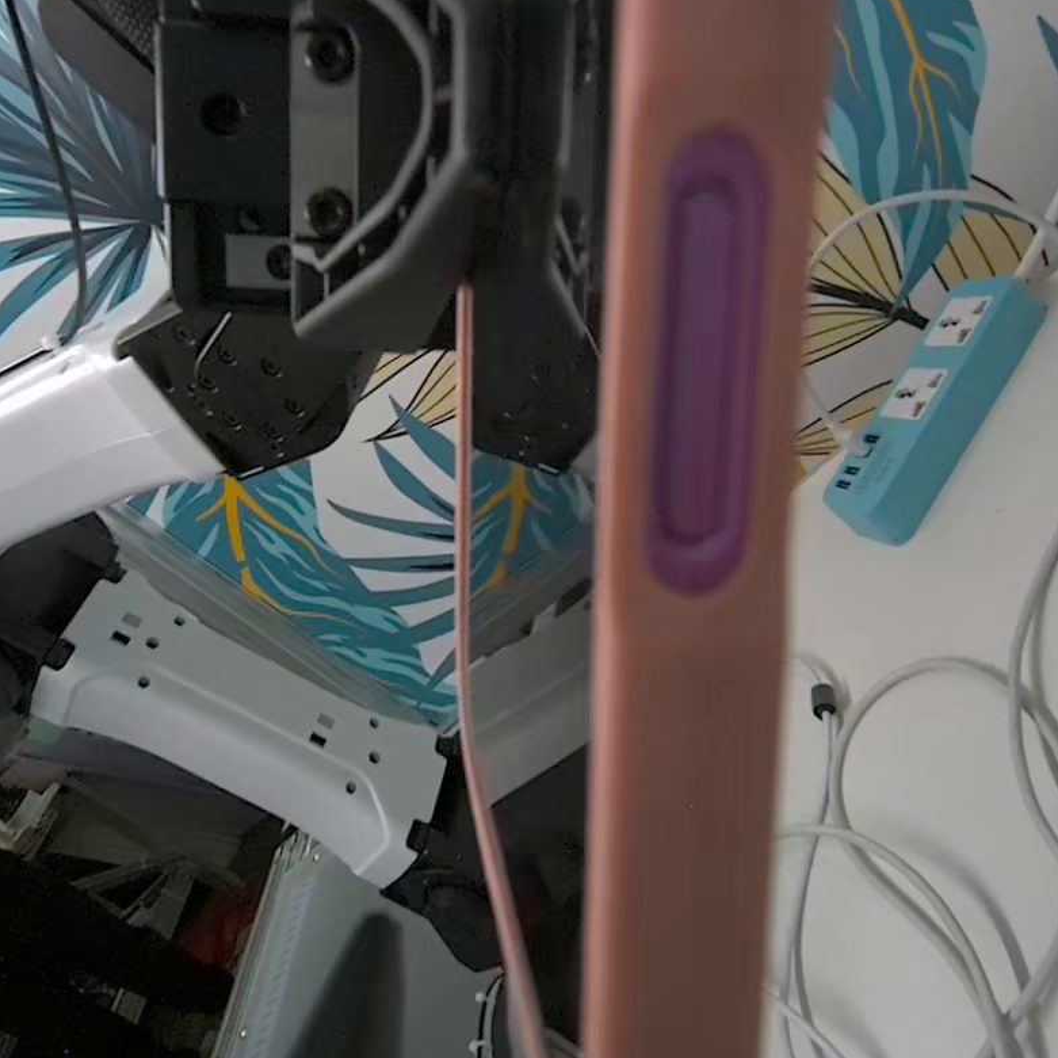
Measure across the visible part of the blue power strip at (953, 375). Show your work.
Physical size ~ 16.3 cm
Edges: (858, 533), (1012, 280)
Size in the image = sqrt((1012 - 858)**2 + (533 - 280)**2) = 296 px
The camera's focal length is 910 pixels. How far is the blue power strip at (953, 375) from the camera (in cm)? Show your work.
Distance = focal length * physical size / size in the image = 910 * 16.3 / 296 = 50.1 cm
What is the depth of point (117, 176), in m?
0.655
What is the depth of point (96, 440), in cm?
32.4
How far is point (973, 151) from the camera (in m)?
0.597
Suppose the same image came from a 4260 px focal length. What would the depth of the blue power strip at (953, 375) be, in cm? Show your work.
Distance = focal length * physical size / size in the image = 4260 * 16.3 / 296 = 234.6 cm
